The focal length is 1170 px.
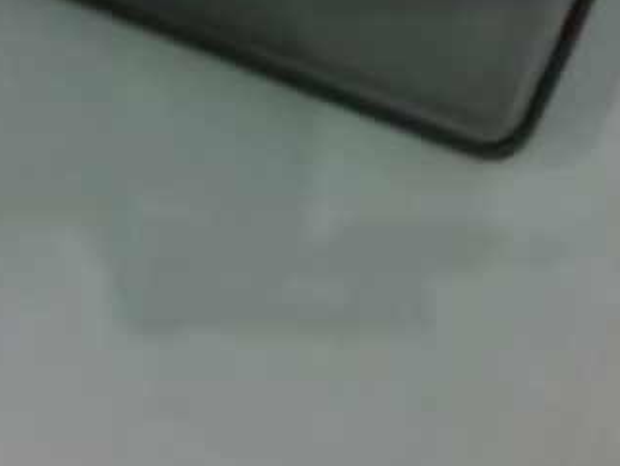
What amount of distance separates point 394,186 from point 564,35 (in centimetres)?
4.2

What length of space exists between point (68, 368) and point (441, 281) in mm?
76

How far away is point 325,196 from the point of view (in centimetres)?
22.6

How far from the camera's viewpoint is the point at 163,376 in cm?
22.7

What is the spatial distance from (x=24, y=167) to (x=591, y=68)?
0.377 ft

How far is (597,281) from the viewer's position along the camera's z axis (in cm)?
21.3

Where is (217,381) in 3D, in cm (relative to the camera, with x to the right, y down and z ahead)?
(-1.8, 2.8, 22.5)

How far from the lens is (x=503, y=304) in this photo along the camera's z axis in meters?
0.215

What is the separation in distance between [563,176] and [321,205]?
0.045 meters

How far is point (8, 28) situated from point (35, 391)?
3.05 inches

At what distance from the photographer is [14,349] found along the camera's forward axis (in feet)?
0.771

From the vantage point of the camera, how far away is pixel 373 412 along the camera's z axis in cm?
21.8

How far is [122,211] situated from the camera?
23.4 cm

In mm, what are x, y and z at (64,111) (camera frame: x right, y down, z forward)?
(-51, -25, 241)

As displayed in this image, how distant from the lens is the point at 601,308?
212 mm

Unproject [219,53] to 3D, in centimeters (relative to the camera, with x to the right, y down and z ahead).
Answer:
(-1.8, -3.6, 23.2)

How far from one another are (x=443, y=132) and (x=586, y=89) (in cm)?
2.7

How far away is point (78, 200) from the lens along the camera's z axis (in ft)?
0.777
